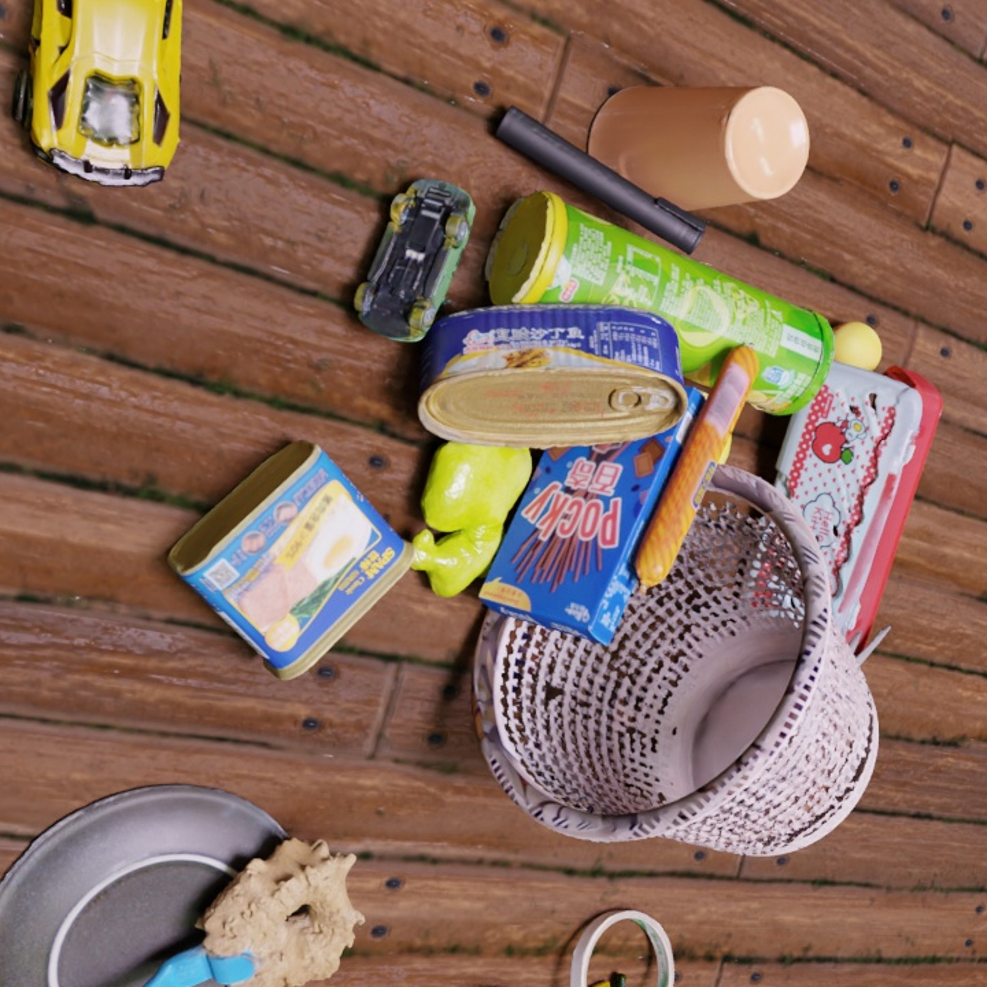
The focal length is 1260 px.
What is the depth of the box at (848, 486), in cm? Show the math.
Edge pixels: (931, 384), (849, 645)
True size ~ 18.6 cm
Size in pixels = sqrt((931 - 849)**2 + (645 - 384)**2) = 274 px
Depth = focal length * true size / size in pixels = 1260 * 18.6 / 274 = 85.5 cm
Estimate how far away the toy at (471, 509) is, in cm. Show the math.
Edge pixels: (487, 446), (442, 597)
True size ~ 9.2 cm
Size in pixels = sqrt((487 - 442)**2 + (597 - 446)**2) = 158 px
Depth = focal length * true size / size in pixels = 1260 * 9.2 / 158 = 73.4 cm
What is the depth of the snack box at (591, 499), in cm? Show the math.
Edge pixels: (690, 386), (581, 637)
True size ~ 16.0 cm
Size in pixels = sqrt((690 - 581)**2 + (637 - 386)**2) = 274 px
Depth = focal length * true size / size in pixels = 1260 * 16.0 / 274 = 73.6 cm
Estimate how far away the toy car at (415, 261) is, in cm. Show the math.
Edge pixels: (445, 182), (384, 336)
True size ~ 9.0 cm
Size in pixels = sqrt((445 - 384)**2 + (336 - 182)**2) = 166 px
Depth = focal length * true size / size in pixels = 1260 * 9.0 / 166 = 68.3 cm
